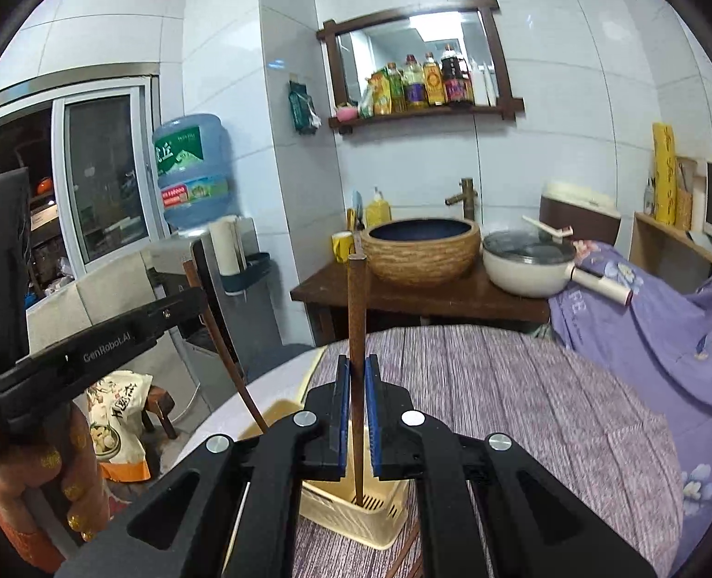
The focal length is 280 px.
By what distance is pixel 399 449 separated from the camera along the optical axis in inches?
2.79

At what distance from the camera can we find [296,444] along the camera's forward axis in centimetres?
6.9

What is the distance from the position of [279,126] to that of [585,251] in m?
1.020

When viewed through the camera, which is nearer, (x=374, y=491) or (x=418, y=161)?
(x=374, y=491)

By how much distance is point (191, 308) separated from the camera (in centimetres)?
15.2

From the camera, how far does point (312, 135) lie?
3.194ft

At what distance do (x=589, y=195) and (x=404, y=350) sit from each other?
0.763 meters

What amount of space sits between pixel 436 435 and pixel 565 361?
517mm

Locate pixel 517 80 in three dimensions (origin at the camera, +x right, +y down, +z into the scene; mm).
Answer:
(594, -767, 706)

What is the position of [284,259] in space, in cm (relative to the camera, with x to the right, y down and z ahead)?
(-25.2, -10.3, 97.7)

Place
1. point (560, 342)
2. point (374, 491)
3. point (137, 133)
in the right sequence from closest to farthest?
1. point (374, 491)
2. point (560, 342)
3. point (137, 133)

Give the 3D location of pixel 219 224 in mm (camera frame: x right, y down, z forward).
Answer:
(-394, -186, 741)

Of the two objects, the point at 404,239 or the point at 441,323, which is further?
the point at 404,239

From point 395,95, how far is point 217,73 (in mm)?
694

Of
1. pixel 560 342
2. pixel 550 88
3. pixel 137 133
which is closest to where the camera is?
pixel 560 342

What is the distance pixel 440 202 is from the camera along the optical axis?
105.4 cm

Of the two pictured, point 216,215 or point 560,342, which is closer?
point 560,342

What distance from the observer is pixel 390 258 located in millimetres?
776

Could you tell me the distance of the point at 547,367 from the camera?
41.8 centimetres

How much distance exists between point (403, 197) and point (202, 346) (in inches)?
38.96

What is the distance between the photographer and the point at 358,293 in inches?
4.23

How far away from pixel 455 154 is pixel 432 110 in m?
0.198

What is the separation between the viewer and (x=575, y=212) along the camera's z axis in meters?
0.637
